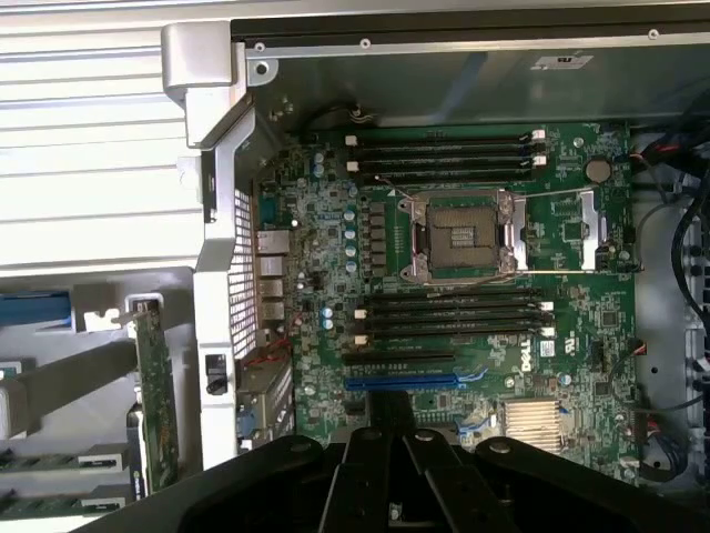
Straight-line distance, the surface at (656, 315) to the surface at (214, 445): 0.350 m.
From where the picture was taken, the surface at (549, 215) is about 0.355 m away.
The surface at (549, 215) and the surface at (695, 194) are 0.114 m apart.
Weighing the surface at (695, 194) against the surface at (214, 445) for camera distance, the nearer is the surface at (214, 445).
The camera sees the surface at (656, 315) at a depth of 0.355 m.
